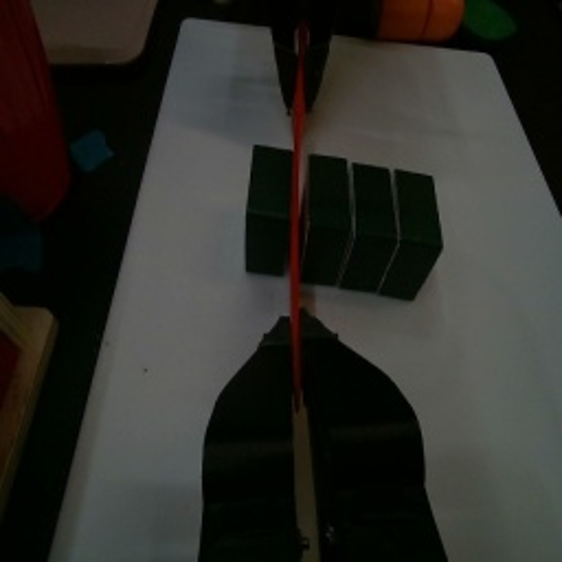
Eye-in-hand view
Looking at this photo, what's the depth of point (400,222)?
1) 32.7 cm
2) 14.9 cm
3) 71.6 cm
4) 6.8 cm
2
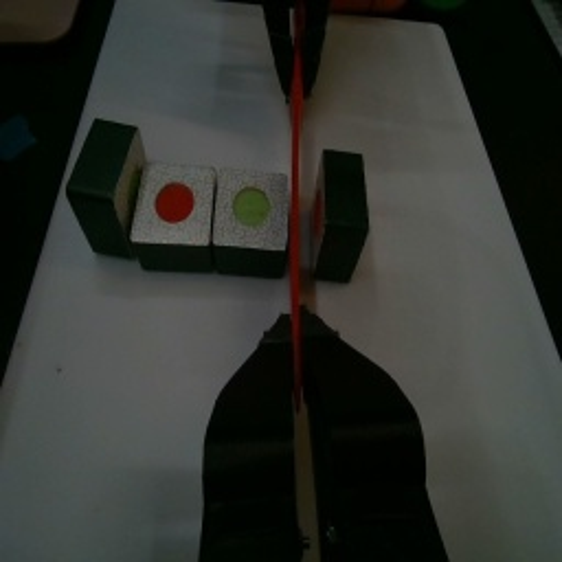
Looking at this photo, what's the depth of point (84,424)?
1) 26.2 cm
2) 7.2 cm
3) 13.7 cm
3
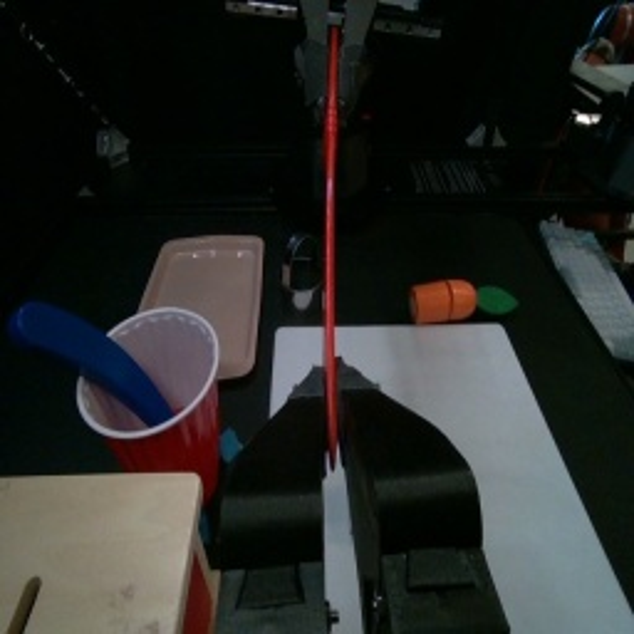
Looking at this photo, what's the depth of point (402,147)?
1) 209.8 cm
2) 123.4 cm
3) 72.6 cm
3
